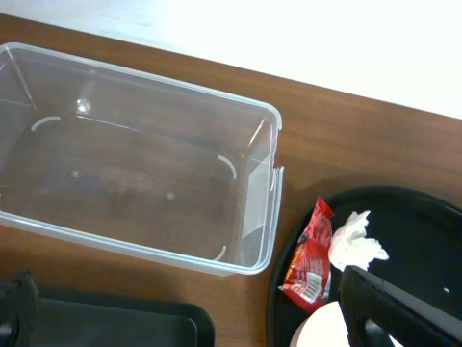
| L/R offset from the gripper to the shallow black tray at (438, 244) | 32.2 centimetres to the right |
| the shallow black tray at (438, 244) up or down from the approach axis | down |
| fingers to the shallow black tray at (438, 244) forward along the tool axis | 25.0 centimetres |
